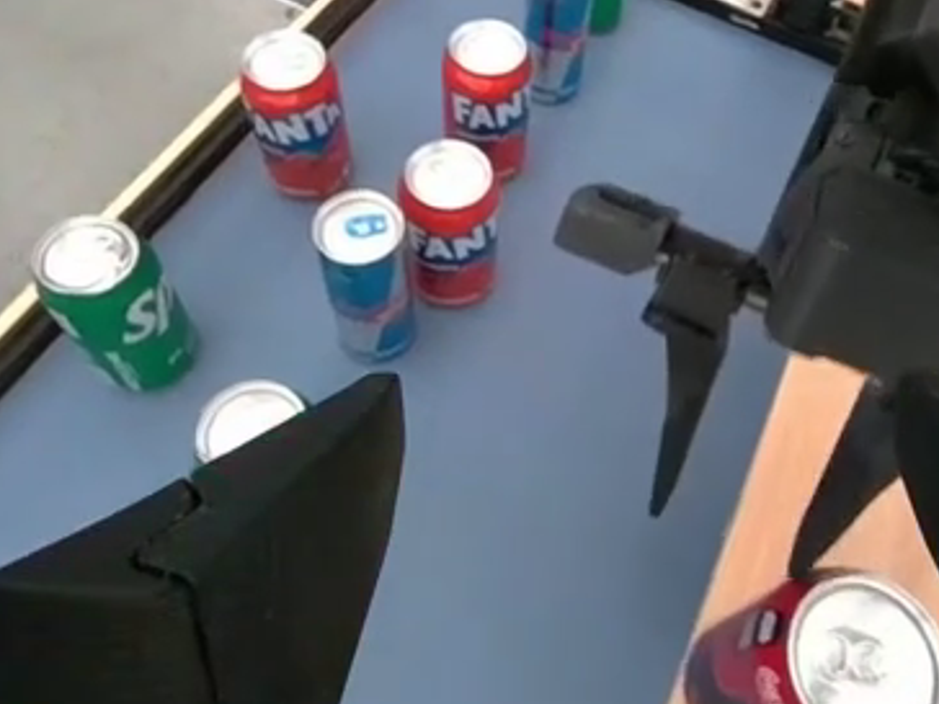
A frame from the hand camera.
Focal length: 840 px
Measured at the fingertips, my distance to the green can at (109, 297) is 45cm.
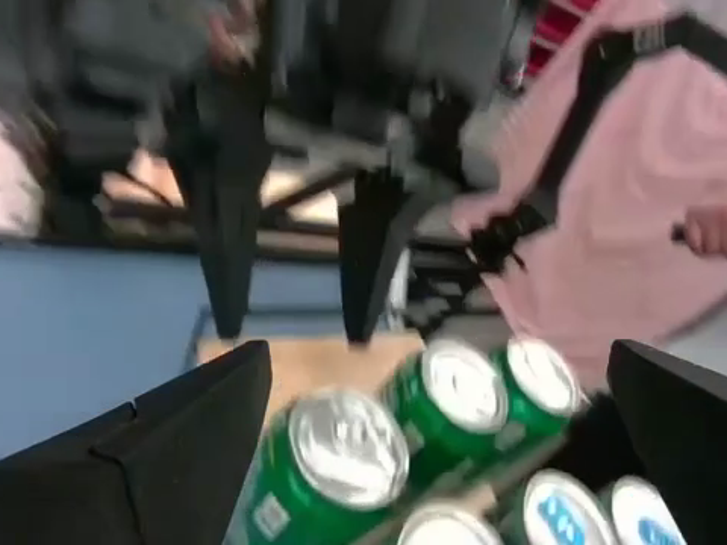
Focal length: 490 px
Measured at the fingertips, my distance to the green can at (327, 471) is 11cm.
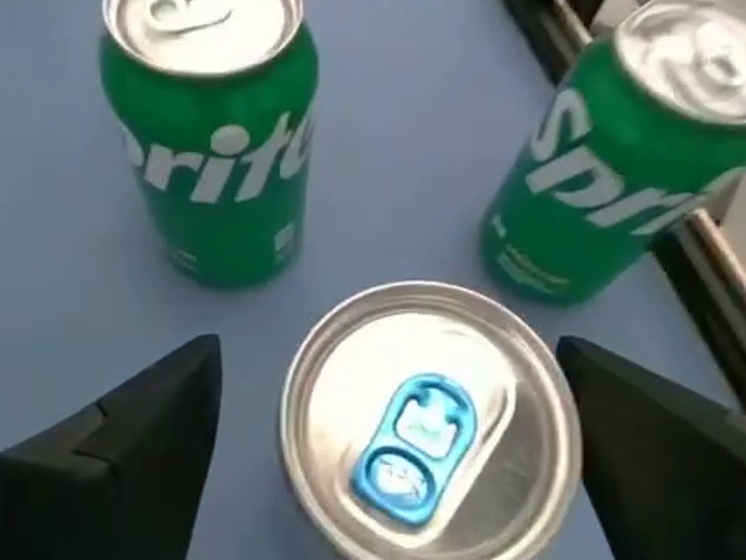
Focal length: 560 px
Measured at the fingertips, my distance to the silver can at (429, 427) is 2cm.
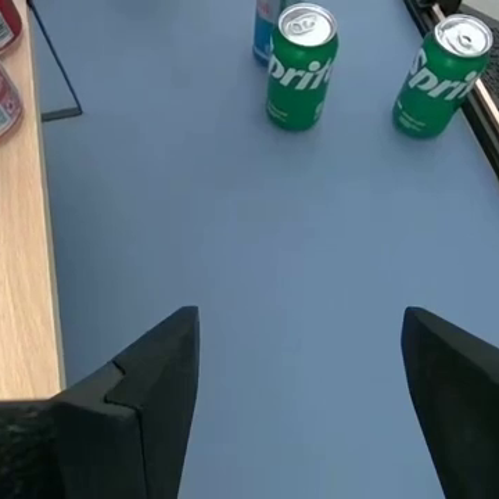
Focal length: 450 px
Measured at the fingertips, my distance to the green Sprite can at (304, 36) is 37cm.
